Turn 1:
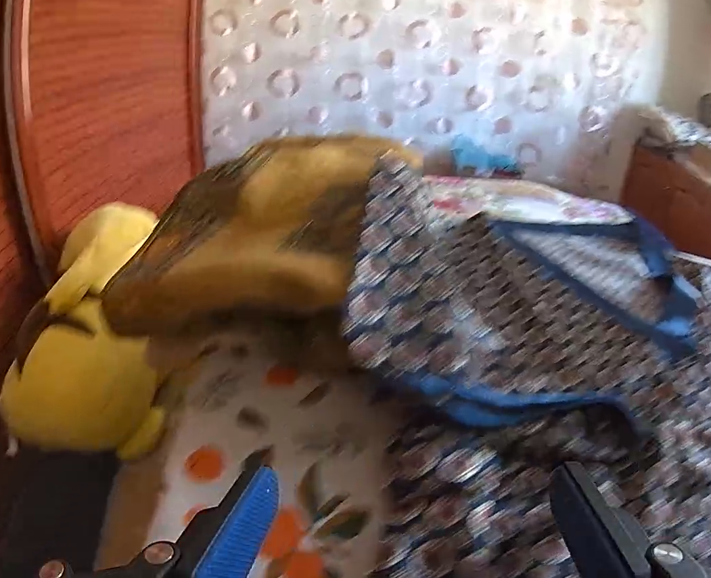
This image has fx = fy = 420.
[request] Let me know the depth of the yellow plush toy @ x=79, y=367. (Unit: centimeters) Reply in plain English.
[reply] Around 37.2 centimeters.
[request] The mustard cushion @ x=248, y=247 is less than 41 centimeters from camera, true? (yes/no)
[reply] Yes
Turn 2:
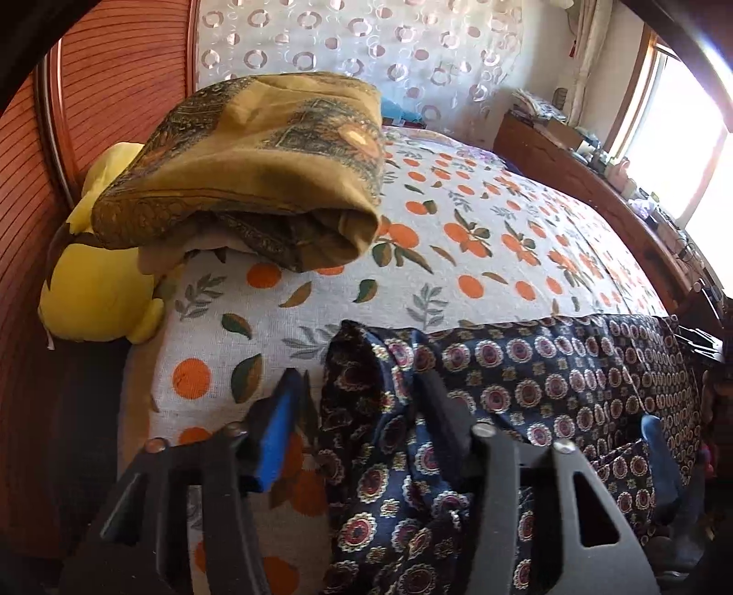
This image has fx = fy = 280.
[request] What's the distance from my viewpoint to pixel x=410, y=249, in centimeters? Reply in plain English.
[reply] Approximately 18.4 centimeters.
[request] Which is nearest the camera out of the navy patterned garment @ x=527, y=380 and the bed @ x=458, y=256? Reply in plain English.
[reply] It's the navy patterned garment.
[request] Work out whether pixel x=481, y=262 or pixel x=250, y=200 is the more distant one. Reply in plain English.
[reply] Probably pixel x=481, y=262.
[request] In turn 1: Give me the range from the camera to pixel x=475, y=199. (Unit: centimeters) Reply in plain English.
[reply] It's 123.1 centimeters away.
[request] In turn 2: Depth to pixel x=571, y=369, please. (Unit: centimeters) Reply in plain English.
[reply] Roughly 12.7 centimeters from the viewpoint.
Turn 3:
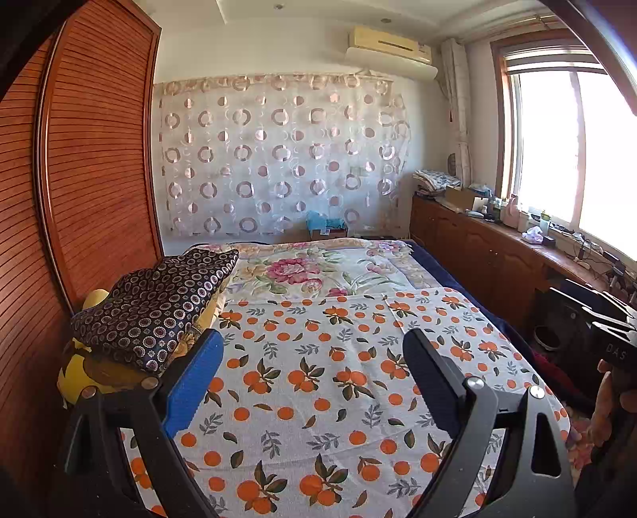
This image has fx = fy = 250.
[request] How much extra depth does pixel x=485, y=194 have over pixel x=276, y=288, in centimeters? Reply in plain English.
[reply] Looks like 49.2 centimeters.
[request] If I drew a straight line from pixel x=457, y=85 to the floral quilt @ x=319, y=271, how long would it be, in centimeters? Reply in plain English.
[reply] My estimate is 194.0 centimeters.
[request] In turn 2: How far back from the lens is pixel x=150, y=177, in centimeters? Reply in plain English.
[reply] Its depth is about 10.3 centimeters.
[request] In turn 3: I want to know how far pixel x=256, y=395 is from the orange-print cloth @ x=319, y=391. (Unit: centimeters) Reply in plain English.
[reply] roughly 8.1 centimeters
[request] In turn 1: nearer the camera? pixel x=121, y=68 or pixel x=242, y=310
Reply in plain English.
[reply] pixel x=242, y=310
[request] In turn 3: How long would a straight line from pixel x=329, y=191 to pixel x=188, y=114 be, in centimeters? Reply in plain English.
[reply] Roughly 136.2 centimeters in a straight line.
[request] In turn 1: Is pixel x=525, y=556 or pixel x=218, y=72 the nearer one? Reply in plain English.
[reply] That's pixel x=525, y=556.
